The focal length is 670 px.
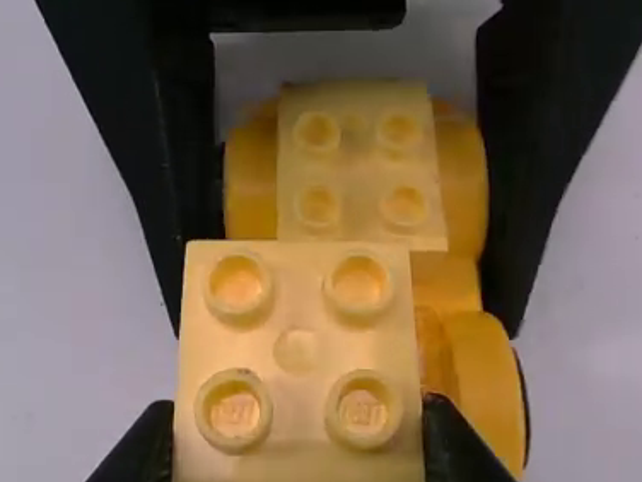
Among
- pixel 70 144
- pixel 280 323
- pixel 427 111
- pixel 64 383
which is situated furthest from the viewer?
pixel 70 144

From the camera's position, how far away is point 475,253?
136mm

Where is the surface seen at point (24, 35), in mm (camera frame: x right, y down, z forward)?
(-89, -62, 193)

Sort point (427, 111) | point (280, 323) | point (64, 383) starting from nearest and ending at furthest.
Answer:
1. point (280, 323)
2. point (427, 111)
3. point (64, 383)

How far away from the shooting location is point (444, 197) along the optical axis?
0.131m

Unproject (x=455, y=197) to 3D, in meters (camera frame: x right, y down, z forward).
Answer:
(0.026, -0.009, 0.131)

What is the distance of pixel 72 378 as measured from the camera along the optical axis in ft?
0.506

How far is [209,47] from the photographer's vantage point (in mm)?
161

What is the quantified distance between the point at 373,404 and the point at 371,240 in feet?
0.138

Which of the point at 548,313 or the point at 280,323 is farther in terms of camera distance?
the point at 548,313

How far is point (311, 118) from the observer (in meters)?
0.129

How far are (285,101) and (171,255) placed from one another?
0.038m

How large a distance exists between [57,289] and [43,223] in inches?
0.75

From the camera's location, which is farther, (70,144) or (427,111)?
(70,144)

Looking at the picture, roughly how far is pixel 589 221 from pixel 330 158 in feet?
0.257

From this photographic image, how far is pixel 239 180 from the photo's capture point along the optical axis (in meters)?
0.133

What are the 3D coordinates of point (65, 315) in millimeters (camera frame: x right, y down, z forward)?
(-61, 18, 160)

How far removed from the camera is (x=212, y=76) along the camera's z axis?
0.544 feet

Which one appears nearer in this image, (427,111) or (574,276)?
(427,111)

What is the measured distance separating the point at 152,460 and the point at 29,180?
0.398ft

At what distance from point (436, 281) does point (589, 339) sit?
0.049 metres

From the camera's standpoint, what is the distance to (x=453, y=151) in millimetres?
132

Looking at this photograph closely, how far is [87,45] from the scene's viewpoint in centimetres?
11.5
